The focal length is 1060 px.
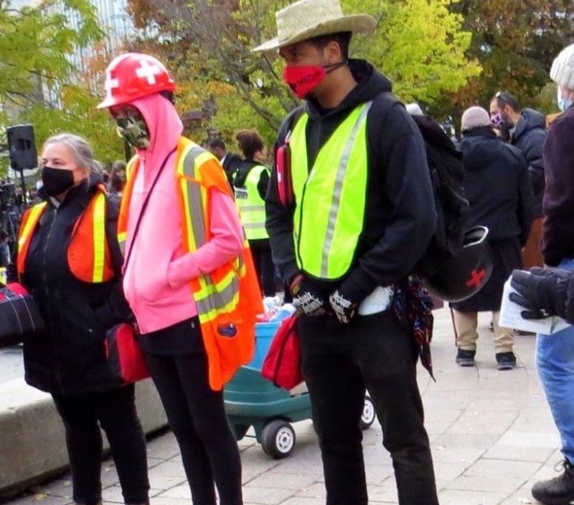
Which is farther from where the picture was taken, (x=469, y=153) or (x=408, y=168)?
(x=469, y=153)

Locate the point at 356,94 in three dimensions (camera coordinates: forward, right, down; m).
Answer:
(3.86, 0.25, -0.56)

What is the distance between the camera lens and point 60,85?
2550 cm

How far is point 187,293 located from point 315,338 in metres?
0.70

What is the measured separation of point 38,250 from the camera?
5225mm

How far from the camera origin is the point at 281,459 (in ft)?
20.7

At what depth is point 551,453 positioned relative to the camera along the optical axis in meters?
5.67

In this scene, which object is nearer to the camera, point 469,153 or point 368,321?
point 368,321

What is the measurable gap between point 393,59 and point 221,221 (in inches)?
902

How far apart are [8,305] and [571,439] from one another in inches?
104

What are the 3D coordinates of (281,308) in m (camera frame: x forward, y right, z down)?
(6.51, -0.03, 0.35)

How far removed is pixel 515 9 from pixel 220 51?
41.0 feet

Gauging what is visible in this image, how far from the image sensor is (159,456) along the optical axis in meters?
6.64

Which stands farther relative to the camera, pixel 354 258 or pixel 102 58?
pixel 102 58

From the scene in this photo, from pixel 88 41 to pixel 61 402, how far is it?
823 inches

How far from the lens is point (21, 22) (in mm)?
24014

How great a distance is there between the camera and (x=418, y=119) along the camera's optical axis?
3.96m

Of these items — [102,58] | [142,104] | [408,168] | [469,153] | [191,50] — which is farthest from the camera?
[102,58]

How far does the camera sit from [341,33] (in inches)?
154

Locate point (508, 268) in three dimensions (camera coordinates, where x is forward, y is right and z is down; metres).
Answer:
(8.60, 1.80, 0.13)

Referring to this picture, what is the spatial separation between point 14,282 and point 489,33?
30.9 metres

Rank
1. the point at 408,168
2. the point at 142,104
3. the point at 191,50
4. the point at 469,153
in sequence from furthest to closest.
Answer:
1. the point at 191,50
2. the point at 469,153
3. the point at 142,104
4. the point at 408,168

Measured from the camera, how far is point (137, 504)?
518 centimetres
